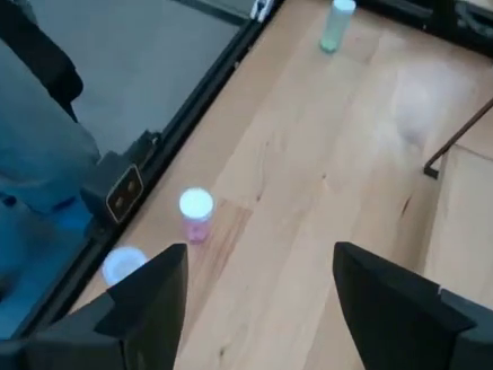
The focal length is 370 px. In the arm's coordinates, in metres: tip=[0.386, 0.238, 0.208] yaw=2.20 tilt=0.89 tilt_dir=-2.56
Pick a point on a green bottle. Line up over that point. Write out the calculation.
Green bottle: pixel (336, 23)
Where the gripper would land: (229, 358)
Gap right in the image ~ 0.122 m
Gap up in the image ~ 0.364 m
Image right, in the arm's axes = (cos(yaw), sin(yaw)) = (cos(2.20), sin(2.20)) = (-0.589, 0.808)
Image up, in the arm's axes = (-sin(yaw), cos(yaw)) = (-0.808, -0.589)
Move = gap right * image right + gap up * image up = 0.122 * (-0.589, 0.808) + 0.364 * (-0.808, -0.589) = (-0.366, -0.116) m
Goal = tip + move = (0.386, 0.238) + (-0.366, -0.116) = (0.020, 0.122) m
Distance to move = sqrt((-0.366)**2 + (-0.116)**2) = 0.384 m
Already lined up (within 0.02 m)? 0.384 >= 0.02, so no
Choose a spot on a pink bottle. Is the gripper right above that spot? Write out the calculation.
Pink bottle: pixel (195, 213)
Where the gripper would land: (229, 358)
Gap right in the image ~ -0.031 m
Gap up in the image ~ 0.095 m
Image right, in the arm's axes = (cos(yaw), sin(yaw)) = (cos(2.20), sin(2.20)) = (-0.589, 0.808)
Image up, in the arm's axes = (-sin(yaw), cos(yaw)) = (-0.808, -0.589)
Move = gap right * image right + gap up * image up = -0.031 * (-0.589, 0.808) + 0.095 * (-0.808, -0.589) = (-0.059, -0.081) m
Goal = tip + move = (0.386, 0.238) + (-0.059, -0.081) = (0.327, 0.157) m
Distance to move = sqrt((-0.059)**2 + (-0.081)**2) = 0.100 m
Lined up (within 0.02 m)? 0.100 >= 0.02, so no
